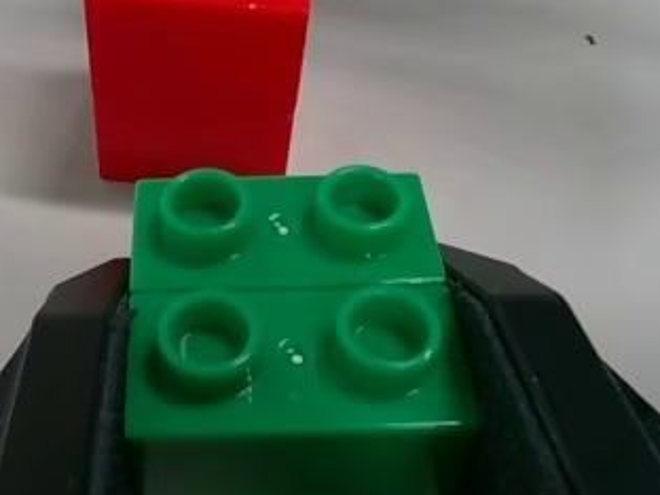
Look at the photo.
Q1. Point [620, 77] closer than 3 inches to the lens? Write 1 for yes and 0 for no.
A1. 0

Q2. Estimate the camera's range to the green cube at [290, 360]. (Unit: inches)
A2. ~3.1 inches

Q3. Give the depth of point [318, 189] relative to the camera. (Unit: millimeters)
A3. ~92 millimeters

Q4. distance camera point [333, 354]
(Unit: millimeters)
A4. ~79 millimeters

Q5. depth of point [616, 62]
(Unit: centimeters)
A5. ~17.6 centimeters

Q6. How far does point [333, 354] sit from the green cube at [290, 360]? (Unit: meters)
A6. ~0.004 meters

